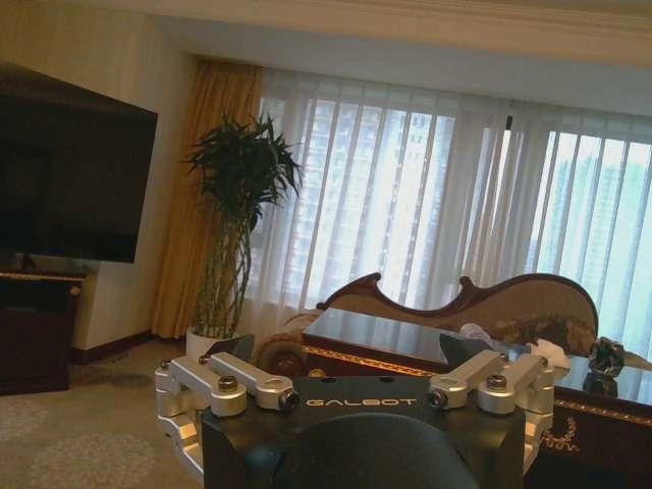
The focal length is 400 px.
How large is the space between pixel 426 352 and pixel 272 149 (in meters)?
1.671

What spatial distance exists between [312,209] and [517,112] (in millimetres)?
1708

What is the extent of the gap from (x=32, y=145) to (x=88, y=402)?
1342mm

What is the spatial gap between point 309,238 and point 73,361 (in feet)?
5.807

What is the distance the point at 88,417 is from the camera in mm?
1882

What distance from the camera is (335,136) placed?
10.297 ft

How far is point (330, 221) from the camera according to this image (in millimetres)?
3137

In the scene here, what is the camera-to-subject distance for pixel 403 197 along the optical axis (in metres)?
3.071

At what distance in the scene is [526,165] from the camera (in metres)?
2.974

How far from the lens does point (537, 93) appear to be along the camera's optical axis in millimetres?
2572

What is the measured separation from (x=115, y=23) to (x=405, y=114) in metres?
2.038

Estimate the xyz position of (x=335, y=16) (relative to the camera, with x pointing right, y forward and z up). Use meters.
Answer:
(0.053, 2.251, 1.312)

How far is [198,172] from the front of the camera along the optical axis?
3013 millimetres

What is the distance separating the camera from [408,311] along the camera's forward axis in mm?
2487

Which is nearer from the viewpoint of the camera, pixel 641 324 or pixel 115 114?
pixel 115 114

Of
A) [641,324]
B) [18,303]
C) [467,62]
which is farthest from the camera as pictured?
[641,324]

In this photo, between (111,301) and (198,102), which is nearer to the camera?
(111,301)

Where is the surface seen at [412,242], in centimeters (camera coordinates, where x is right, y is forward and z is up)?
(65.4, 305.8, 4.3)

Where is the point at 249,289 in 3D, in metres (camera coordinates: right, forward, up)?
(-0.617, 3.199, -0.329)

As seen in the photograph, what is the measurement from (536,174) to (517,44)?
1152 mm

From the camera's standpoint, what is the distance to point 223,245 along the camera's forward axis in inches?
96.32

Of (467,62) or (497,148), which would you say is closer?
(467,62)

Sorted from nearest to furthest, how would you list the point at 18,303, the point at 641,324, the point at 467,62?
the point at 18,303 < the point at 467,62 < the point at 641,324
